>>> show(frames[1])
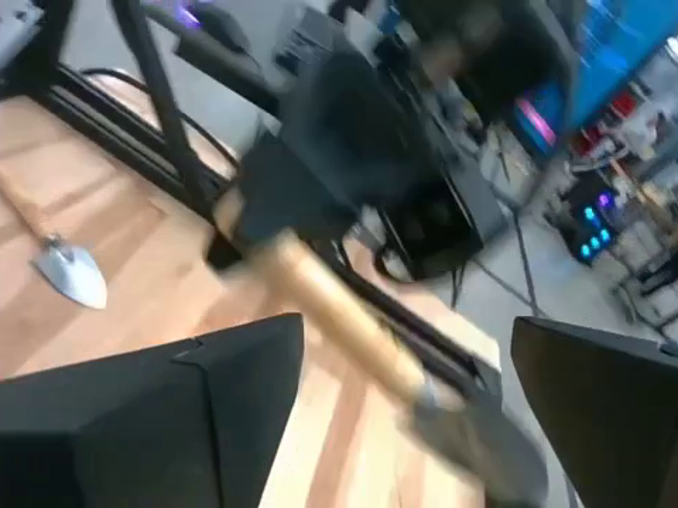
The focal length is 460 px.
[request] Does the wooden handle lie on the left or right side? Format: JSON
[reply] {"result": "left"}
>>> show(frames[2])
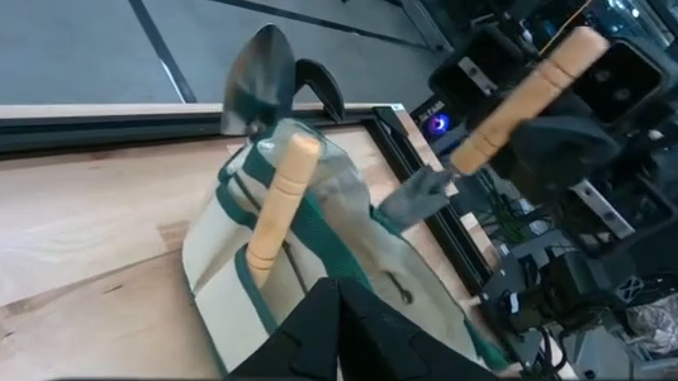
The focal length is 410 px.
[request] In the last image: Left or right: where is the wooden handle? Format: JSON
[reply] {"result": "right"}
